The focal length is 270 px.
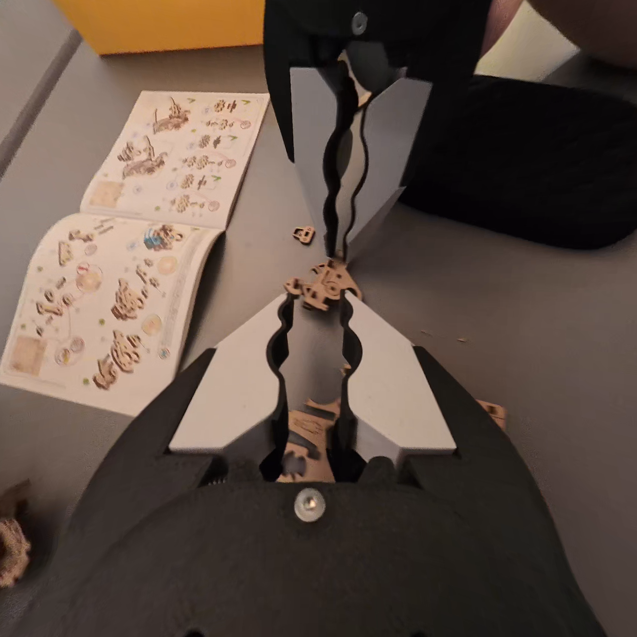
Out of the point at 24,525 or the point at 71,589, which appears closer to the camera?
the point at 71,589

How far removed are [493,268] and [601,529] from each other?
15.4 cm

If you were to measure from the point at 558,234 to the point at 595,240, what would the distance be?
0.023 metres

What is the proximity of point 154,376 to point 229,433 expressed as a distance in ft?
0.494

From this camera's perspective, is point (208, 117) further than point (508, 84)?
Yes

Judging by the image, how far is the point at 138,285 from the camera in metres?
0.196

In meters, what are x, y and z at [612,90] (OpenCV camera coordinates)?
(0.239, -0.185, 0.216)

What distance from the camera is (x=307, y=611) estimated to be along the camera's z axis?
0.039 m

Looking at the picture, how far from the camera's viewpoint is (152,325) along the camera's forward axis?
190 millimetres

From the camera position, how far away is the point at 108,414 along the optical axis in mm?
184

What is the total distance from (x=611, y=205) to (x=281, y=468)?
0.867 ft

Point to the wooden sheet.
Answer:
(495, 414)

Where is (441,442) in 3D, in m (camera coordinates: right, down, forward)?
(0.030, 0.030, 0.064)

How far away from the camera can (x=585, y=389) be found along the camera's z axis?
0.159m

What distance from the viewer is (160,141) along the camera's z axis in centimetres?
25.6

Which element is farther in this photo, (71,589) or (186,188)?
(186,188)

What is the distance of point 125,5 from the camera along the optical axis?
0.854ft

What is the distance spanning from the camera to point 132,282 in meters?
0.197
